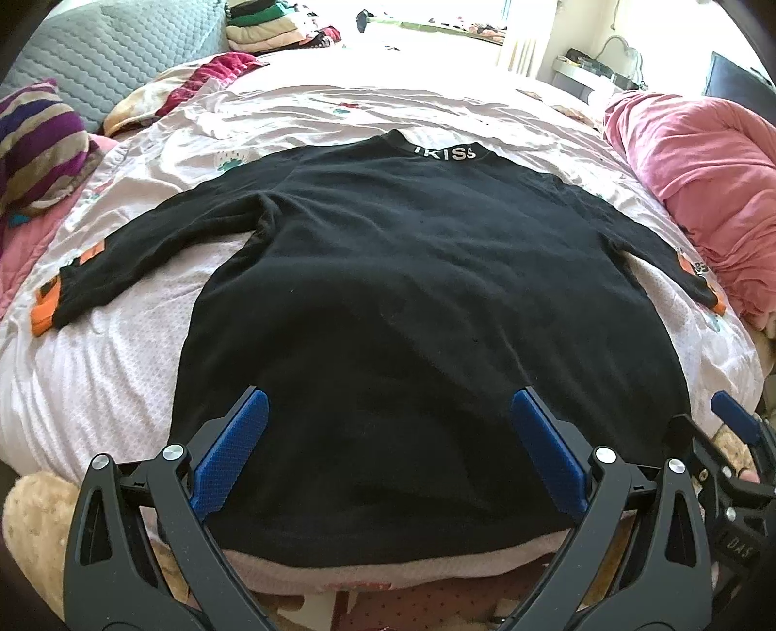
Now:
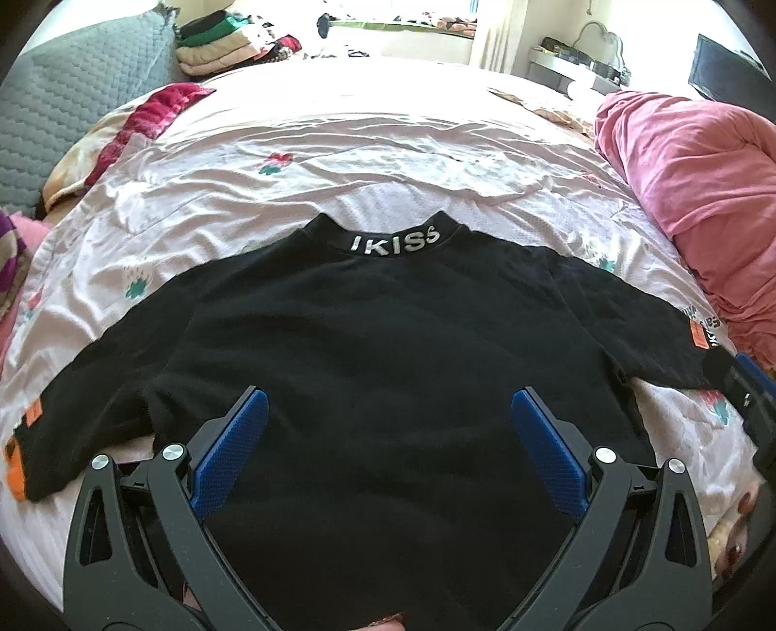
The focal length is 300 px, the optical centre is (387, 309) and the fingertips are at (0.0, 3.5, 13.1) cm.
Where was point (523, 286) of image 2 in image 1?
[536, 190]
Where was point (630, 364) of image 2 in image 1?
[622, 242]
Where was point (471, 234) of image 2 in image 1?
[498, 157]
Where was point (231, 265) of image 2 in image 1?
[326, 148]
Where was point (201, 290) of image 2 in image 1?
[301, 159]
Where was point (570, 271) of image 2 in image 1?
[571, 190]
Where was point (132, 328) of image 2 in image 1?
[230, 179]
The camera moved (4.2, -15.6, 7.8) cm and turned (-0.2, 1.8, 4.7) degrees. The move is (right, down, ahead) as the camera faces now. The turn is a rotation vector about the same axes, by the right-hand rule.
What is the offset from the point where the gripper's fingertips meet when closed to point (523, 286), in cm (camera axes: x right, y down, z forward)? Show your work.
In image 1: (536, 190)
Lens distortion: too large to triangulate
Depth: about 27.5 cm
Right of the camera: about 13.5 cm
Down from the camera: about -2.3 cm
Offset = (right, down, depth) - fingertips = (13.5, -2.3, 27.5) - (0.0, 3.5, 13.1) = (13.5, -5.8, 14.4) cm
Between the fingers? no
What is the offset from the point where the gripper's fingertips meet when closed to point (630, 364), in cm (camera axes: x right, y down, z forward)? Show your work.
In image 1: (622, 242)
Lens distortion: too large to triangulate
Depth: about 20.7 cm
Right of the camera: about 22.7 cm
Down from the camera: about 5.1 cm
Offset = (right, down, depth) - fingertips = (22.7, 5.1, 20.7) - (0.0, 3.5, 13.1) = (22.7, 1.6, 7.6) cm
Between the fingers? no
